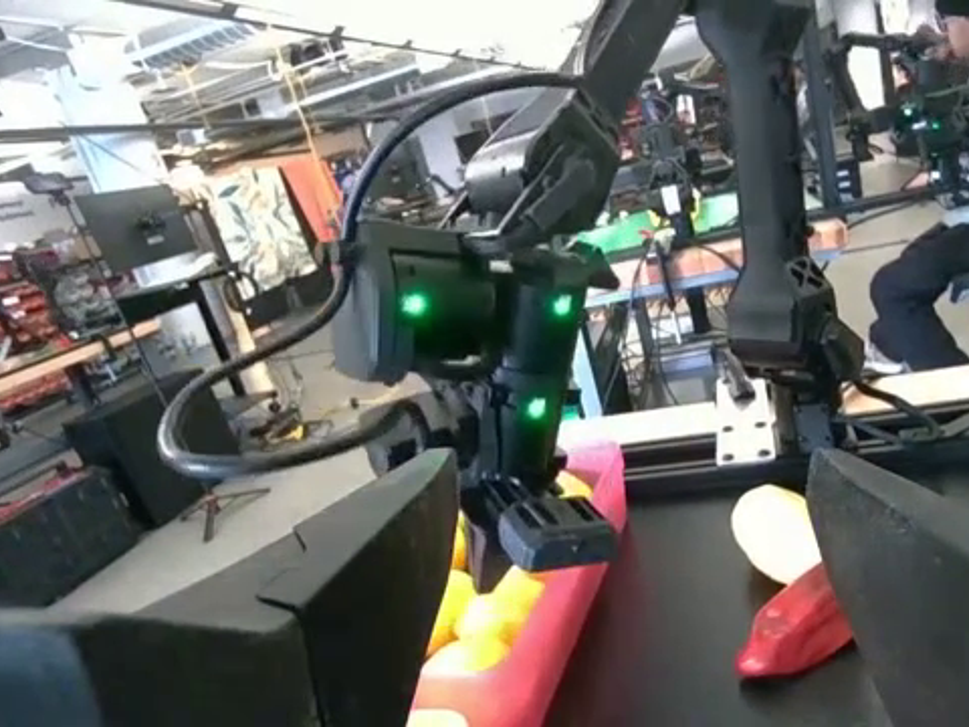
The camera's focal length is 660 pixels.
**Question:** fingertips to the left of the pink basket @ (499,697)? Reply YES or NO.
**Answer:** NO.

**Question:** The spot occupied by the pink basket @ (499,697) is where the lemon @ (467,657) needs to end up; what move in the camera's left/right, up/down and forward/back directions gets it there? (in metres)
**Answer:** Right: 0.018 m / down: 0.017 m / back: 0.009 m.

